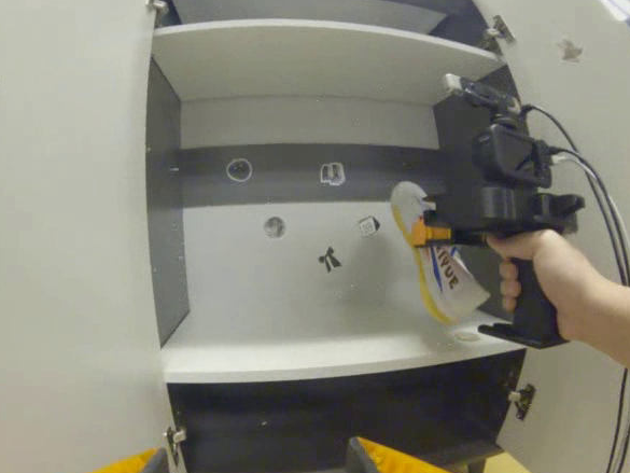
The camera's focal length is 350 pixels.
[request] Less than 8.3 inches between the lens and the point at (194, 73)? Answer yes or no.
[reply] No
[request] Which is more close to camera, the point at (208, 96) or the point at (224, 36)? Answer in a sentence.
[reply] The point at (224, 36) is in front.
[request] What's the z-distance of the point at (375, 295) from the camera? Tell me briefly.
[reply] Looks like 22.5 inches.
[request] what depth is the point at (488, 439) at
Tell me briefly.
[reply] 16.4 inches from the camera.
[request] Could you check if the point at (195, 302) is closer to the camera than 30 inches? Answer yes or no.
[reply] Yes
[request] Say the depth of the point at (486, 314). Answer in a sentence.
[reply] It's about 19.8 inches away.
